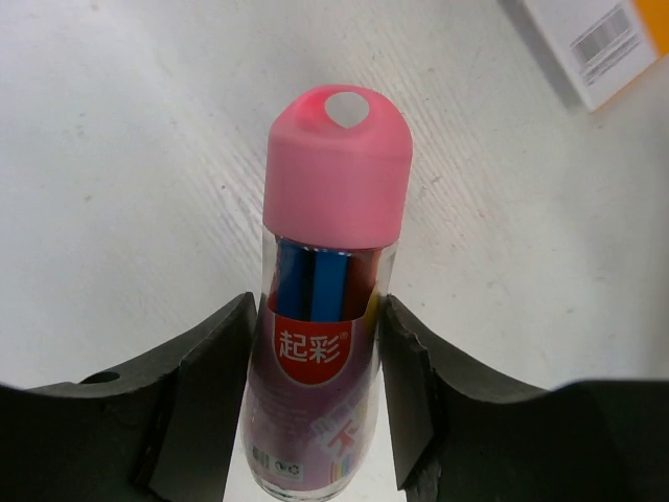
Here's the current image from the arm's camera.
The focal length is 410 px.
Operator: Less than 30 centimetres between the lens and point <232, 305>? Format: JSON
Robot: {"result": true}
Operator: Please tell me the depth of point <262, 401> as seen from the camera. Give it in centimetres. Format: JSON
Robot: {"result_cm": 12.7}
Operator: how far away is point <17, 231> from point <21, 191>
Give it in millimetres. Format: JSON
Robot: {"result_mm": 23}
